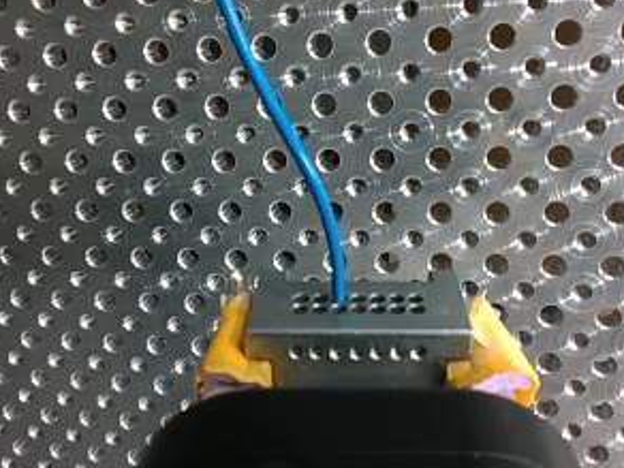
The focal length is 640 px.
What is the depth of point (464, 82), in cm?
21.6
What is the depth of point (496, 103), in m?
0.219
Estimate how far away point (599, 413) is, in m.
0.254
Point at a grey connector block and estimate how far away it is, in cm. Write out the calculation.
Location: (379, 340)
Edge pixels: (248, 329), (471, 329)
Apparent size = 471 - 248 = 223 px
Physical size ≈ 4.2 cm
Depth = focal length · physical size / apparent size = 640 · 4.2 / 223 = 12.1 cm
